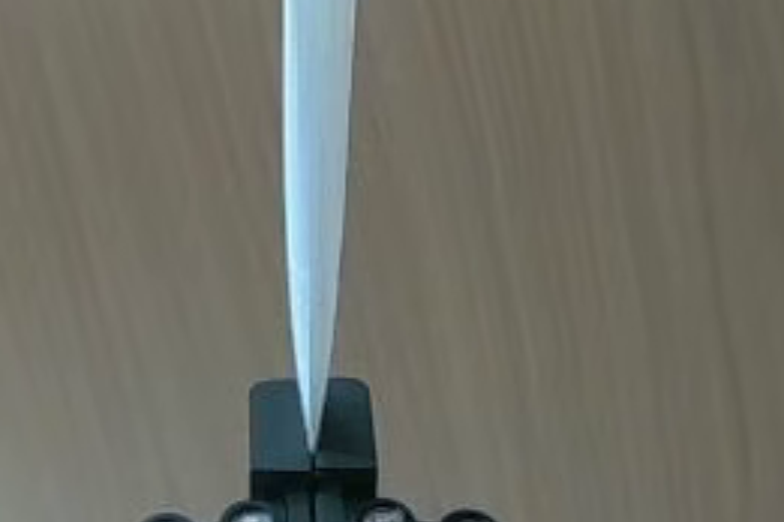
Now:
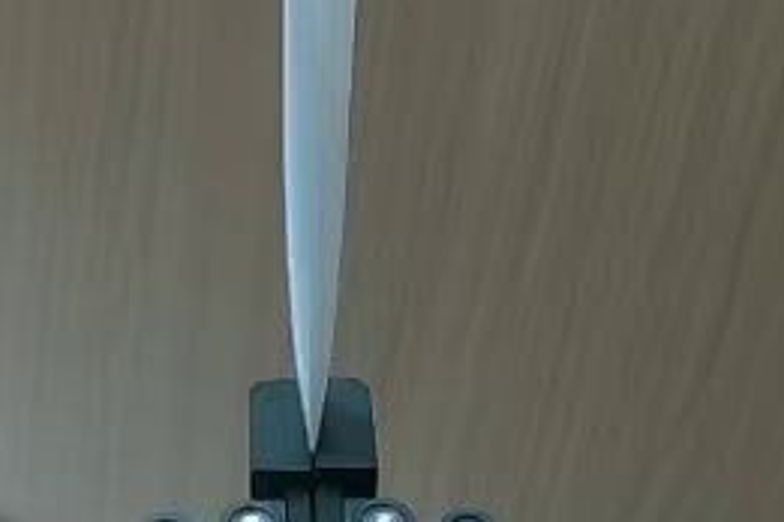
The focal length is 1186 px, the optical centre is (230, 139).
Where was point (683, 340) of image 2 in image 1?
[706, 434]
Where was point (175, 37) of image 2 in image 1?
[128, 300]
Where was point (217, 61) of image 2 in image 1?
[174, 310]
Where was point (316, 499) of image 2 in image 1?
on the gripper
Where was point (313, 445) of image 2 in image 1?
on the gripper
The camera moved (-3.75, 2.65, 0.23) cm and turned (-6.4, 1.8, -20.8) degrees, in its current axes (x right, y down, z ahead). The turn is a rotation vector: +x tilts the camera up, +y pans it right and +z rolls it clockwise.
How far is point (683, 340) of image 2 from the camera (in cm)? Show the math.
Match in image 1: (706, 434)
Lens distortion: small
Without the rotation = (706, 434) rotated by (6.4, -1.8, 20.8) degrees = (545, 433)
Disparity in x = 545 - 683 = -138 px
Pixels from centre = 545 - 230 = 315 px
Depth = (focal length × move right - pixels from centre × move ahead) / disparity = (1186 × (-3.75) - 315 × 0.23) / (-138) = (-4447.5 - 72.45) / (-138) = -4519.95 / (-138) = 32.8 cm
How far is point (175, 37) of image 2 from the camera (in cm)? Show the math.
Match in image 1: (128, 300)
Lens distortion: small
Without the rotation = (128, 300) rotated by (6.4, -1.8, 20.8) degrees = (65, 117)
Disparity in x = 65 - 175 = -110 px
Pixels from centre = 65 - 230 = -165 px
Depth = (focal length × move right - pixels from centre × move ahead) / disparity = (1186 × (-3.75) - (-165) × 0.23) / (-110) = (-4447.5 - (-37.95)) / (-110) = -4409.55 / (-110) = 40.1 cm
